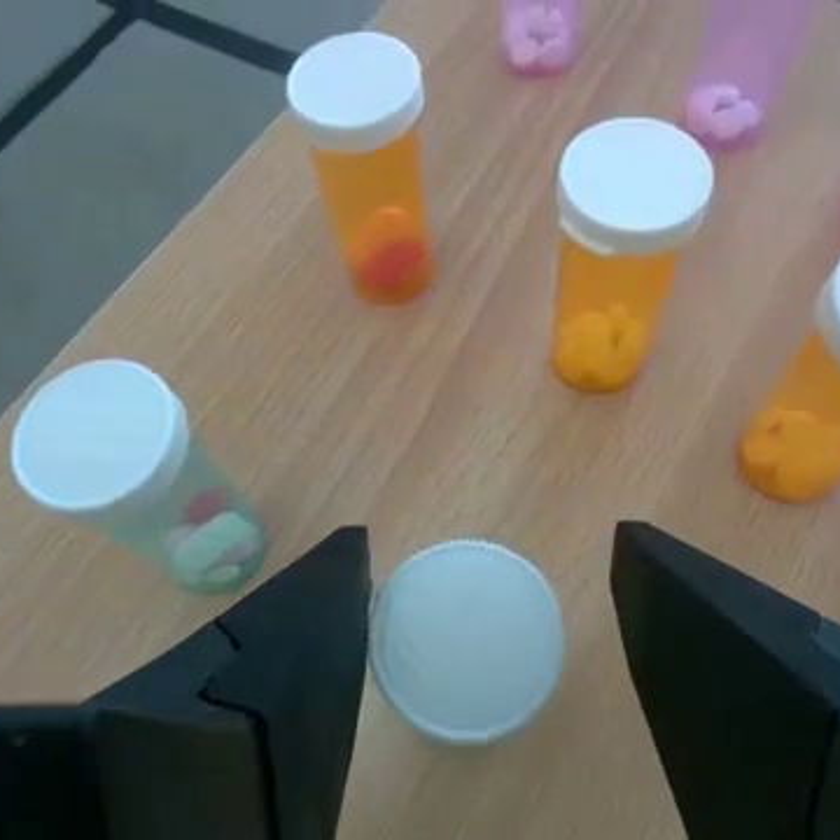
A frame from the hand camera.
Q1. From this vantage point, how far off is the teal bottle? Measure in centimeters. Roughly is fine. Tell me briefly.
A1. 10 cm.

